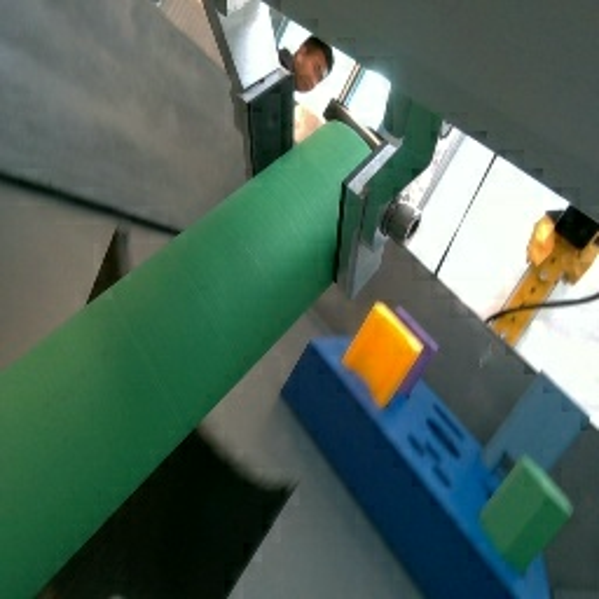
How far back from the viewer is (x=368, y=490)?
0.955 ft

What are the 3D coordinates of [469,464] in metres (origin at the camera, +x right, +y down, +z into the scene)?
(0.180, 0.127, 0.370)

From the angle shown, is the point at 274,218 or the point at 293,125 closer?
the point at 274,218

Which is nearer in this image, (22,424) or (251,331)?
(22,424)

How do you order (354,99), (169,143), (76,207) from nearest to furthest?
(76,207) < (169,143) < (354,99)

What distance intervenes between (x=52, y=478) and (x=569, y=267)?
607mm

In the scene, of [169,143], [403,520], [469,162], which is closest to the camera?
[403,520]

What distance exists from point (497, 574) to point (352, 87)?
300.0 cm

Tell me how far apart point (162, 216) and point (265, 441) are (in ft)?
0.777

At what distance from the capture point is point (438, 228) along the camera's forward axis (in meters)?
0.603

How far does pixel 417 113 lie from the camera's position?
0.309 feet

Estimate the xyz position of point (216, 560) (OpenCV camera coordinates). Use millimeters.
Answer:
(-28, 73, 135)

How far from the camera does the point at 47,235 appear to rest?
27.3 centimetres

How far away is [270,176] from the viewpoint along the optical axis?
13.0 centimetres

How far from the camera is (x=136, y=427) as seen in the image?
10.0 cm

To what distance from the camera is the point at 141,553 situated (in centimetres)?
15.0

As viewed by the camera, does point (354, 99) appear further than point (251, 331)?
Yes

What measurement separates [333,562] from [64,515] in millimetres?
184

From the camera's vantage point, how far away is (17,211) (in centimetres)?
26.8

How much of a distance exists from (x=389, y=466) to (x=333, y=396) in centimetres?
6.1

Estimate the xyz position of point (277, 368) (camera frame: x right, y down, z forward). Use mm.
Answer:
(-15, 52, 366)

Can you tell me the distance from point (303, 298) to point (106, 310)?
2.45 inches

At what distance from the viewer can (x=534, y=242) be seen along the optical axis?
52.3 centimetres
